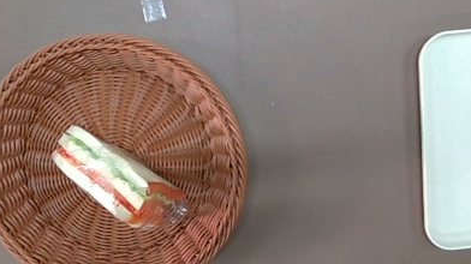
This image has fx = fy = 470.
Planning a pinch grasp on the sandwich @ (118, 179): how wide is it?
around 5.4cm
What is the distance between the camera and the sandwich @ (118, 179)?
around 45.9cm
how far away is the sandwich @ (118, 179) from the round reddish-brown wicker basket @ (113, 70)
around 14.1cm
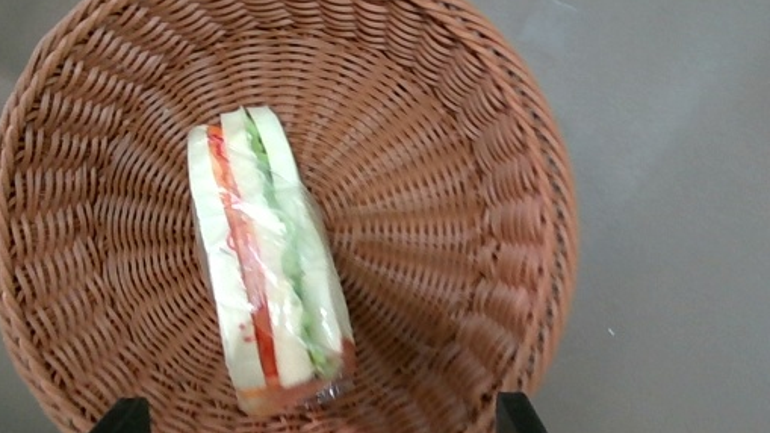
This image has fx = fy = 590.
What is the distance between the camera and the basket @ (478, 121)?
around 30.6cm
how far away is the sandwich @ (271, 264) from the basket @ (478, 121)
around 13.4cm
